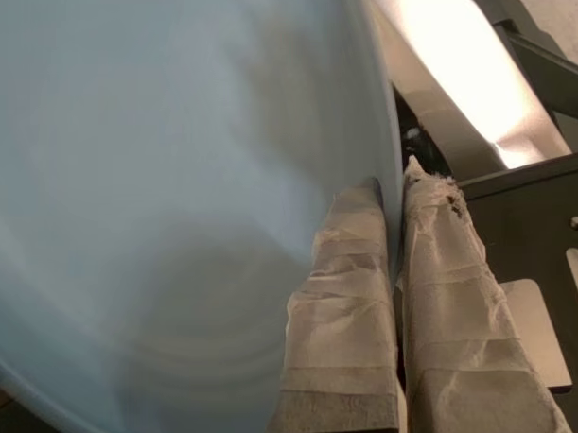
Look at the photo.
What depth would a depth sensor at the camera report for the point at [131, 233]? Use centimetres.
21.5 cm
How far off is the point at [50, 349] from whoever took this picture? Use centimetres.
21.8 cm
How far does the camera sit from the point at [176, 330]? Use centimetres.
21.3 cm
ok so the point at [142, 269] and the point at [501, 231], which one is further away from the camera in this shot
the point at [501, 231]
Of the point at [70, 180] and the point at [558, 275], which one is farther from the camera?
the point at [558, 275]
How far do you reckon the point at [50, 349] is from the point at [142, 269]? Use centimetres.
4.3 cm
